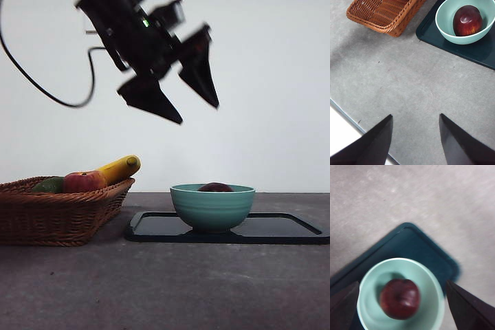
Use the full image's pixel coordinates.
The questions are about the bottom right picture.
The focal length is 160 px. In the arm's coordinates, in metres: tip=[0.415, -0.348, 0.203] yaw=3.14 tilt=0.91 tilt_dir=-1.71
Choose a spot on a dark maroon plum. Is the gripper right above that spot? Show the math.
Dark maroon plum: pixel (400, 298)
Spot straight below the gripper: (389, 311)
Error right in the image: about 0.014 m
Error up in the image: about 0.015 m
Image right, in the arm's axes = (cos(yaw), sin(yaw)) = (cos(3.14), sin(3.14)) = (-1.000, 0.002)
Image up, in the arm's axes = (-sin(yaw), cos(yaw)) = (-0.002, -1.000)
Move = error right * image right + error up * image up = 0.014 * (-1.000, 0.002) + 0.015 * (-0.002, -1.000) = (-0.014, -0.015) m
New position = tip + move = (0.415, -0.348) + (-0.014, -0.015) = (0.401, -0.363) m
Distance to move = sqrt((-0.014)^2 + (-0.015)^2) = 0.021 m
Lined up (within 0.02 m)? 0.021 >= 0.02, so no
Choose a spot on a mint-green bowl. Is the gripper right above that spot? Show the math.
Mint-green bowl: pixel (431, 284)
Spot straight below the gripper: (389, 311)
Error right in the image: about 0.066 m
Error up in the image: about 0.040 m
Image right, in the arm's axes = (cos(yaw), sin(yaw)) = (cos(3.14), sin(3.14)) = (-1.000, 0.002)
Image up, in the arm's axes = (-sin(yaw), cos(yaw)) = (-0.002, -1.000)
Move = error right * image right + error up * image up = 0.066 * (-1.000, 0.002) + 0.040 * (-0.002, -1.000) = (-0.066, -0.040) m
New position = tip + move = (0.415, -0.348) + (-0.066, -0.040) = (0.349, -0.388) m
Distance to move = sqrt((-0.066)^2 + (-0.040)^2) = 0.077 m
Lined up (within 0.02 m)? 0.077 >= 0.02, so no
